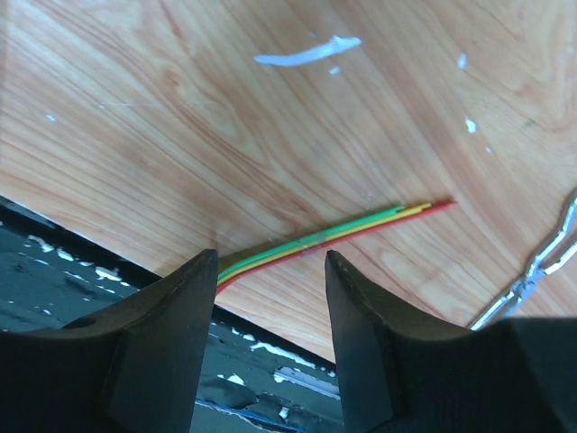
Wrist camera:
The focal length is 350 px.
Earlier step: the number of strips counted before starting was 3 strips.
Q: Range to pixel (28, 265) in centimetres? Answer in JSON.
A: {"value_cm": 14.5}
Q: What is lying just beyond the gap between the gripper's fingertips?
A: Thin green, yellow and red strips
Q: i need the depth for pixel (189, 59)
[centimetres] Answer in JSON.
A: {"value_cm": 10.9}
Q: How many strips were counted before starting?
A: 3 strips
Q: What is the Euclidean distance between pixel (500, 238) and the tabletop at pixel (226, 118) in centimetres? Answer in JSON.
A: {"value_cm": 14.8}
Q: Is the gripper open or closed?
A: Open
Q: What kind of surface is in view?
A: A light wood-grain surface
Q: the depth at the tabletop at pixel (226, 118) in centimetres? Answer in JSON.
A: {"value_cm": 12.1}
